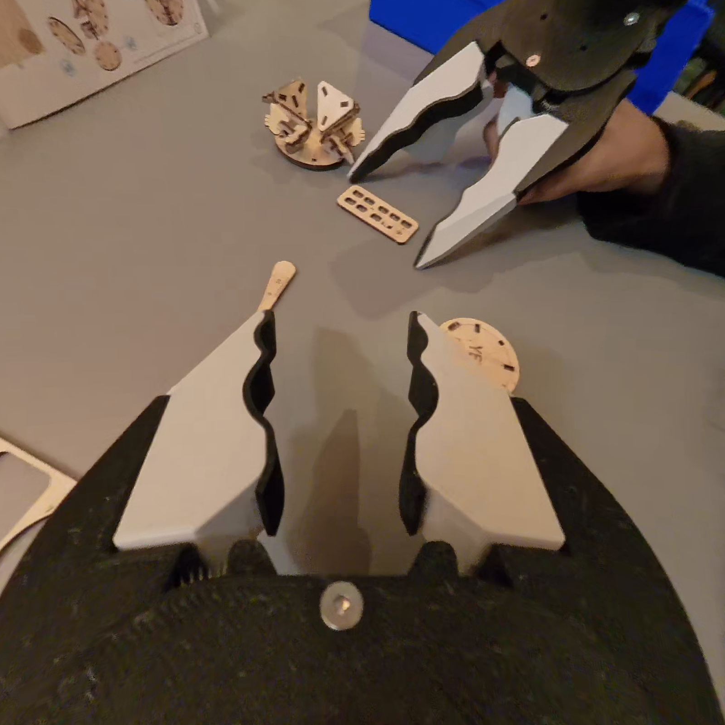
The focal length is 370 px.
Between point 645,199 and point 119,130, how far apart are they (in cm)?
36.6

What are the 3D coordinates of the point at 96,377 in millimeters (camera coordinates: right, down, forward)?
(-120, 7, 160)

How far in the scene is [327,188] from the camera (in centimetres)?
24.9

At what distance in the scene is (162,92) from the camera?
255mm

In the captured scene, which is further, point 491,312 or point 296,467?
point 491,312

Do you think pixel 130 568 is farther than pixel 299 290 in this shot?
No

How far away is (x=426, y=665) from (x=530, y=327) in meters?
0.219

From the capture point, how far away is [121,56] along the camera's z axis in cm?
24.5

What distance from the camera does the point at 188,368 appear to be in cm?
17.1

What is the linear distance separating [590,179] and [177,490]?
28.6cm

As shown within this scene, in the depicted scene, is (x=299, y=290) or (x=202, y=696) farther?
(x=299, y=290)

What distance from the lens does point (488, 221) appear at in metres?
0.211

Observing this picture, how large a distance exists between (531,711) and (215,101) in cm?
34.4

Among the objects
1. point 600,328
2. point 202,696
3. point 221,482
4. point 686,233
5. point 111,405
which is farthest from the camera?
point 686,233

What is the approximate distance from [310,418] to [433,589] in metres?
0.127

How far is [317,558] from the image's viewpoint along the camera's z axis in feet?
0.492

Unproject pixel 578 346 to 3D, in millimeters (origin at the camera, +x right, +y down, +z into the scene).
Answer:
(134, -10, 235)

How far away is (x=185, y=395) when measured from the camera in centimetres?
9.1

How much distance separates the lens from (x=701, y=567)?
0.614ft

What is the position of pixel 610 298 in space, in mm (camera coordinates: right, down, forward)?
(171, -44, 262)

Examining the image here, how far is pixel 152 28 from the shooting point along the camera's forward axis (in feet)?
0.846

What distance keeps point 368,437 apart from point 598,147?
225mm

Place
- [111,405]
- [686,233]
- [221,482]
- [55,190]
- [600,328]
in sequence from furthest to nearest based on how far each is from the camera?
1. [686,233]
2. [600,328]
3. [55,190]
4. [111,405]
5. [221,482]
